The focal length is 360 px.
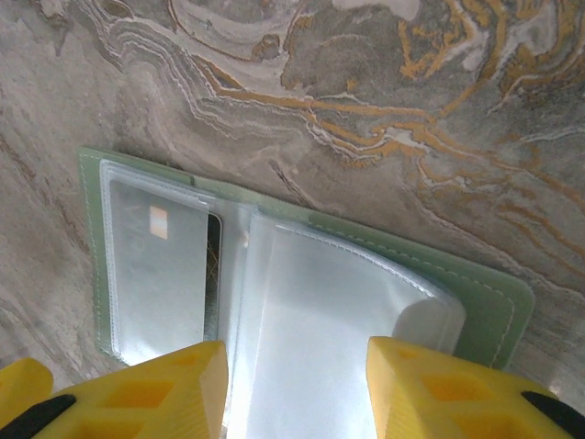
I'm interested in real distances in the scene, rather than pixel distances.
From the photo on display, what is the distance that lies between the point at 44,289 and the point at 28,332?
5.2 centimetres

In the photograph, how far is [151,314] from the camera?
147 millimetres

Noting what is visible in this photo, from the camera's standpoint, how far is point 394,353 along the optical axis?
0.263 ft

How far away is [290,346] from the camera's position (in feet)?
0.386

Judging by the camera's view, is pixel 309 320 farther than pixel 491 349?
Yes

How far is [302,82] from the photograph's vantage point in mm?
98

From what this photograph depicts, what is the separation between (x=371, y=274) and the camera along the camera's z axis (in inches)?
3.79

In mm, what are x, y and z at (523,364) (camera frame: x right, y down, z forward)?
(57, 36, 87)

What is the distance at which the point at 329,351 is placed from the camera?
11.0cm

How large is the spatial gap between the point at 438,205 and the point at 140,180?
0.098 metres

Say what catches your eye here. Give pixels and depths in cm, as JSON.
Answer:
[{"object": "card holder", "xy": [476, 283], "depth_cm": 8.5}]

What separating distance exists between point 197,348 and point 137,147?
8.7 cm

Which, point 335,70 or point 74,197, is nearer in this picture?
point 335,70

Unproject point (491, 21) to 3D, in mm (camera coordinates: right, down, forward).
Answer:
(42, -41, 74)

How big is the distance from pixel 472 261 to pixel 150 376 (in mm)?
78

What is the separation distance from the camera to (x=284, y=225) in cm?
10.8

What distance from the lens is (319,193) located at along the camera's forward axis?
10.4cm

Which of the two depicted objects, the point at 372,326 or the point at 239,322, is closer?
the point at 372,326
